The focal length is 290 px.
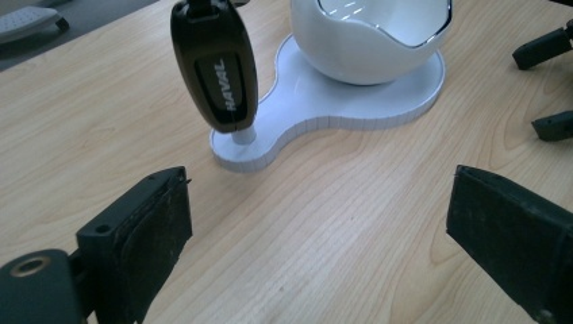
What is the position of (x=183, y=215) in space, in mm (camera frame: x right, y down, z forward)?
(-31, 16, 88)

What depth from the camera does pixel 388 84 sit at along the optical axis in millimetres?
274

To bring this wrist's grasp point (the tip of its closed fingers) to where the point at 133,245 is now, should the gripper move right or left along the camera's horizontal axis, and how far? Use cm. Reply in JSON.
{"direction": "left", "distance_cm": 4.3}

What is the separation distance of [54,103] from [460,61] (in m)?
0.429

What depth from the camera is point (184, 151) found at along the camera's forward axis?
25.9cm

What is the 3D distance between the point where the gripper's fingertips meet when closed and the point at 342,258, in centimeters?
10.6

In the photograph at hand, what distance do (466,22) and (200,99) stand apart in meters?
0.346

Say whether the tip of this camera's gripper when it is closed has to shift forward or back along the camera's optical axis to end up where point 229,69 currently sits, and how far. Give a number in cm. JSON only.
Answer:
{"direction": "forward", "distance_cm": 4.8}

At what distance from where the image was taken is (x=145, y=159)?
0.839 ft

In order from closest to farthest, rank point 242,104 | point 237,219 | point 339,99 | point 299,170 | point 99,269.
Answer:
point 99,269 → point 242,104 → point 237,219 → point 299,170 → point 339,99

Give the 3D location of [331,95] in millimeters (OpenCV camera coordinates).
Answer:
(41, -62, 269)

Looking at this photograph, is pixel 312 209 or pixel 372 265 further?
pixel 312 209

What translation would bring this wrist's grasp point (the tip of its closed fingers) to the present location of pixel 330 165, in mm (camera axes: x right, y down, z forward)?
(26, -5, 128)

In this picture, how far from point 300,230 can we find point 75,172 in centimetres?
20.2

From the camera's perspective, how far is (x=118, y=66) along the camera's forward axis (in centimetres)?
33.5

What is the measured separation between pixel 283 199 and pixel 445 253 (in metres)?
0.118

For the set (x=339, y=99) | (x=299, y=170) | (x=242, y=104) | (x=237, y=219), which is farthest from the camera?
(x=339, y=99)

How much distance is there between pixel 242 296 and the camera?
18.8 centimetres

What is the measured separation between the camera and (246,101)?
186 millimetres

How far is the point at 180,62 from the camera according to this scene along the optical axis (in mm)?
153

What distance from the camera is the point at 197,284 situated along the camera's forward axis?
19.4cm

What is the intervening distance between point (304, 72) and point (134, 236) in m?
0.253

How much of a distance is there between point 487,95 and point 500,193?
0.841 feet

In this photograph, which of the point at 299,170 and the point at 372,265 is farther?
the point at 299,170

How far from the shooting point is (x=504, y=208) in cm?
7.3

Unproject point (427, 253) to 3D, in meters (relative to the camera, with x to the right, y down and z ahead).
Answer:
(0.095, 0.061, 0.197)
